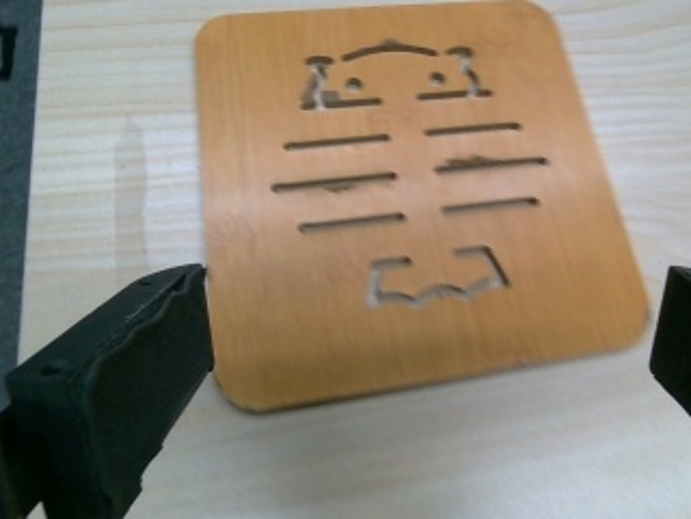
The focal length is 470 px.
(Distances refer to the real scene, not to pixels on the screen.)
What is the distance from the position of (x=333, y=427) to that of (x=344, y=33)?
142mm

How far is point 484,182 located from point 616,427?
90 mm

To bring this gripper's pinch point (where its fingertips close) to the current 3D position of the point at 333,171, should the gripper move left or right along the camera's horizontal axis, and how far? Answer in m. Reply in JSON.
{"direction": "left", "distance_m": 0.024}

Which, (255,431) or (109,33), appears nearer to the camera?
(255,431)

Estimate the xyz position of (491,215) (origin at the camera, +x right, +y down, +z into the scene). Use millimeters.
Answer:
(51, -15, 158)

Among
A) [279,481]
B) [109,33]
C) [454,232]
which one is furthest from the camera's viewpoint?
[109,33]

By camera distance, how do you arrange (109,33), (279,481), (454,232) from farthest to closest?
1. (109,33)
2. (454,232)
3. (279,481)

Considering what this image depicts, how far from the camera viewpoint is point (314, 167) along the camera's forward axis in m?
0.162

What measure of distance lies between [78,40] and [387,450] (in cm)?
17.7

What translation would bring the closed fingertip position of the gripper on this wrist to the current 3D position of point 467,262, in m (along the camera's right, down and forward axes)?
(0.020, -0.006, 0.040)

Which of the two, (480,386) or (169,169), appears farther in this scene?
(169,169)

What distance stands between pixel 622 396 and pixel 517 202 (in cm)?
7.2

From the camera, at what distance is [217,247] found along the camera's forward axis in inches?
6.02

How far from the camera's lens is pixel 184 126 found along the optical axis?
6.58 inches

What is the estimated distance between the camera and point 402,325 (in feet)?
0.479

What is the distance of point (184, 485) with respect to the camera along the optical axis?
0.133 meters

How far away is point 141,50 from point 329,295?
0.374 feet

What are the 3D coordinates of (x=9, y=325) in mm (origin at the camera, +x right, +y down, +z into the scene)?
(-502, 99, 751)

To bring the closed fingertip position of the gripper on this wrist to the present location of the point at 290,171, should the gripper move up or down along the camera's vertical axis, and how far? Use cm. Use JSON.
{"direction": "up", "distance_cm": 3.7}

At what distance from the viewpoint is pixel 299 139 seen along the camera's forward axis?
166 millimetres

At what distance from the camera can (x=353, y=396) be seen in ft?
0.460

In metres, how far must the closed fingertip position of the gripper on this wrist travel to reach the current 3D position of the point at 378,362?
0.040

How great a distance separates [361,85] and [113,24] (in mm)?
94

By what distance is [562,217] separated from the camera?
0.519ft

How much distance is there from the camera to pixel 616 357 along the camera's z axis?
0.144 meters

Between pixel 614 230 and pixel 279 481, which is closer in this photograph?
pixel 279 481

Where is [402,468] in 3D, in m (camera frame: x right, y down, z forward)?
(0.017, 0.060, 0.134)
